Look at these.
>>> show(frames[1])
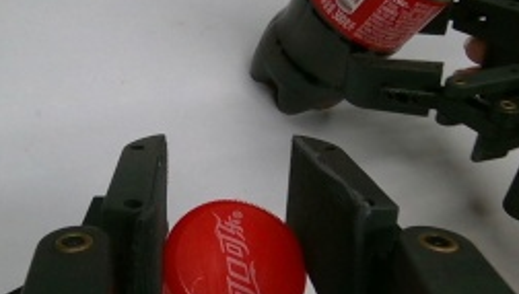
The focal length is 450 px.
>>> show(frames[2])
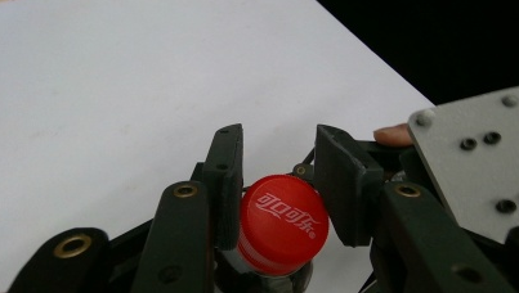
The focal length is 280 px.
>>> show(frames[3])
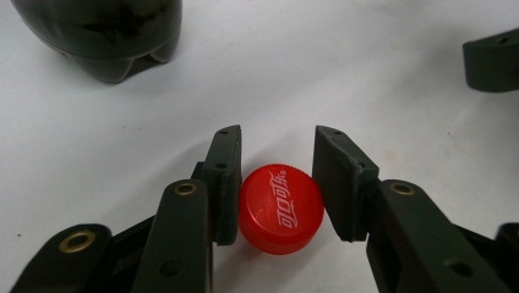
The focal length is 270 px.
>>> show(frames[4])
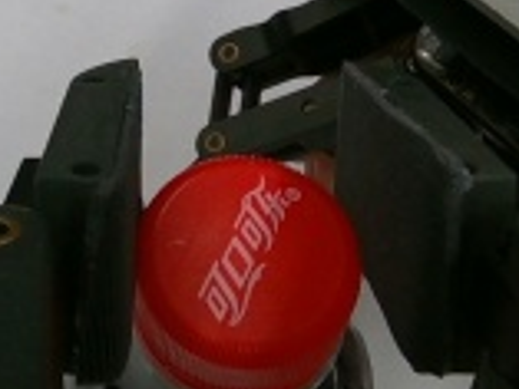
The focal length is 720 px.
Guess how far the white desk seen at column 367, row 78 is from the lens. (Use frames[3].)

0.155 m

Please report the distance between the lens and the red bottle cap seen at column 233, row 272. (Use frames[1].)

0.086 m

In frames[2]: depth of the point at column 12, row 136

0.249 m

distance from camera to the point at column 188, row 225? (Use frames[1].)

0.090 m

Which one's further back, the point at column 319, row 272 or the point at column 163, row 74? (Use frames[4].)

the point at column 163, row 74

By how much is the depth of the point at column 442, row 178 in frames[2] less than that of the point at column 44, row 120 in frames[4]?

0.195 m

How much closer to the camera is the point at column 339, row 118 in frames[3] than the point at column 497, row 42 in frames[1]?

0.111 m

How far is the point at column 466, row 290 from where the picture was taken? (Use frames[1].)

0.066 m

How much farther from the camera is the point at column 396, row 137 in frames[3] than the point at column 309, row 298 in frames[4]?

0.047 m

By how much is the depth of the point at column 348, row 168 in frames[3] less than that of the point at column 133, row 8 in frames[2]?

0.273 m

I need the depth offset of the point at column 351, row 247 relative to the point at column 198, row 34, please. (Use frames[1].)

-0.172 m

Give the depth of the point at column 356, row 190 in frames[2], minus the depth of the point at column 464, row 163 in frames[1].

-0.238 m

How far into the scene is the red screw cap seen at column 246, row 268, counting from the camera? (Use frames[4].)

0.095 m

